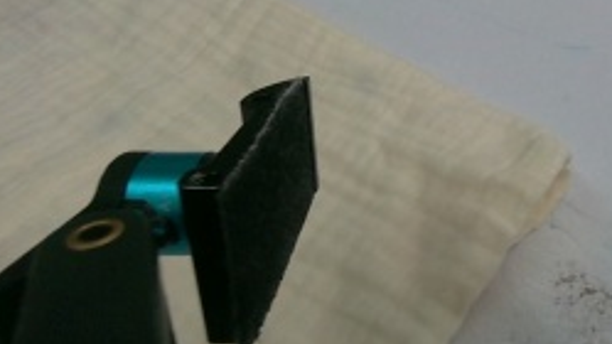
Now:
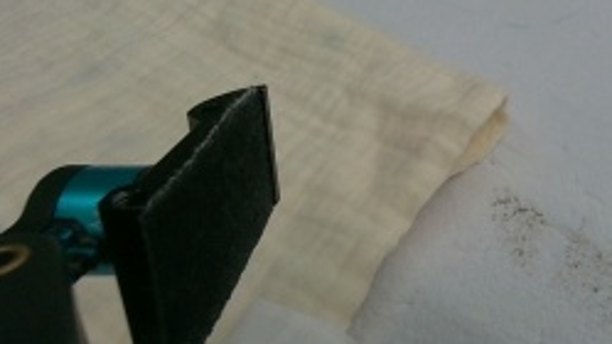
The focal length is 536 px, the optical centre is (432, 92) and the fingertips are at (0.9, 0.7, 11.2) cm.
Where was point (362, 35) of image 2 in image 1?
[399, 75]
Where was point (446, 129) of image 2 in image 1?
[499, 201]
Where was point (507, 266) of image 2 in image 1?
out of view
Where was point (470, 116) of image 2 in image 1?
[527, 188]
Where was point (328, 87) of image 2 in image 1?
[362, 141]
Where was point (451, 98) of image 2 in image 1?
[503, 160]
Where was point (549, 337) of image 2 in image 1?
out of view
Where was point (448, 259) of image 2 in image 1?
out of view
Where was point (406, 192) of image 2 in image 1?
[455, 281]
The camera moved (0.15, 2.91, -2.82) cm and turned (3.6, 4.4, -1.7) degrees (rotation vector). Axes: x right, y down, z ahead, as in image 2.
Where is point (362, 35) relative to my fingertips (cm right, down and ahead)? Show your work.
In image 1: (399, 75)
Lens distortion: small
Corrected for the turn = (399, 75) rotated by (-3.6, -4.4, 1.7) degrees = (357, 107)
Shift in y = 107 - 35 = 72 px
Pixels from centre = 107 - 92 = 15 px
Depth = (focal length * move down - pixels from centre * move ahead) / shift = (536 * 2.91 - 15 * (-2.82)) / 72 = (1559.76 - (-42.3)) / 72 = 1602.06 / 72 = 22.3 cm
Right of the camera = (x - centre x) * depth / focal length = (362 - 432) * 22.3 / 536 = -2.9 cm
Down from the camera = (y - centre y) * depth / focal length = (35 - 92) * 22.3 / 536 = -2.4 cm
From the fingertips = (right, down, depth) - fingertips = (-2.9, -2.4, 22.3) - (0.9, 0.7, 11.2) = (-3.8, -3.1, 11.1) cm
Would closing now pinch that exact spot? no
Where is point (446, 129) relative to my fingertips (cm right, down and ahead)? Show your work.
In image 1: (499, 201)
Lens distortion: small
Corrected for the turn = (499, 201) rotated by (-3.6, -4.4, 1.7) degrees = (454, 237)
Shift in y = 237 - 129 = 108 px
Pixels from centre = 237 - 92 = 145 px
Depth = (focal length * move down - pixels from centre * move ahead) / shift = (536 * 2.91 - 145 * (-2.82)) / 108 = (1559.76 - (-408.9)) / 108 = 1968.66 / 108 = 18.2 cm
Right of the camera = (x - centre x) * depth / focal length = (446 - 432) * 18.2 / 536 = 0.5 cm
Down from the camera = (y - centre y) * depth / focal length = (129 - 92) * 18.2 / 536 = 1.3 cm
From the fingertips = (right, down, depth) - fingertips = (0.5, 1.3, 18.2) - (0.9, 0.7, 11.2) = (-0.4, 0.6, 7.0) cm
Would closing now pinch that exact spot? no
